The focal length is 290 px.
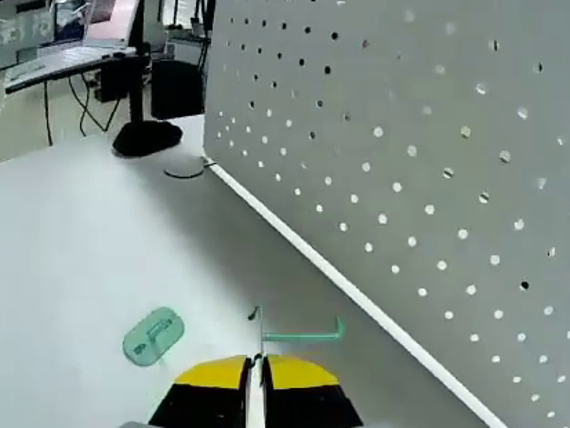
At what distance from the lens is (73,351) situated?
0.449 feet

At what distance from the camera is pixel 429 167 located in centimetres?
15.5

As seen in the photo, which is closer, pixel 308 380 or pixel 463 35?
pixel 308 380

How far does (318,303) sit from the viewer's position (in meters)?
0.220

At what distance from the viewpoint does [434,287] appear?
171mm

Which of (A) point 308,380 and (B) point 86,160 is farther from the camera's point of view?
(B) point 86,160

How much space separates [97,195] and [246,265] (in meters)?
0.183

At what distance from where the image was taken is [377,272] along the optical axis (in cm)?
20.5

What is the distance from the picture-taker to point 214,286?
21.2 centimetres

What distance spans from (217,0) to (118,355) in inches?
13.22

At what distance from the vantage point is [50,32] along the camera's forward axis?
321.7cm

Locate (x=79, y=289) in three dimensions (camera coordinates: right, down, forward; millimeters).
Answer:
(-153, 57, 175)

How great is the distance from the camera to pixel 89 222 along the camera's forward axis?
0.231 meters

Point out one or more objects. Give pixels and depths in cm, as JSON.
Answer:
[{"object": "thin green hook", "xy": [298, 336], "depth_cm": 19.3}, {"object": "table", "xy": [42, 267], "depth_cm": 17.7}]

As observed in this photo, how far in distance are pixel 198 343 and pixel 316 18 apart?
0.782 ft

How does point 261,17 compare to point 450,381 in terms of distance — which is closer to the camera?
point 450,381

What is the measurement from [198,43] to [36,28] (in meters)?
4.215

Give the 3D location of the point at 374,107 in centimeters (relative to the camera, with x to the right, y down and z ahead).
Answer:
(5.8, -6.7, 17.0)
